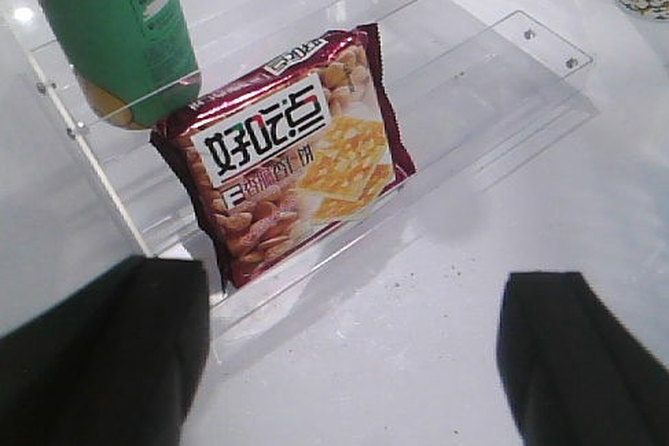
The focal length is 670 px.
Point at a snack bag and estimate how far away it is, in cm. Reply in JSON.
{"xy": [285, 154], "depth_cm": 38.4}
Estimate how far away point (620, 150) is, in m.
0.493
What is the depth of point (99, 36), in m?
0.333
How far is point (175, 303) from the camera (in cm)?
10.0
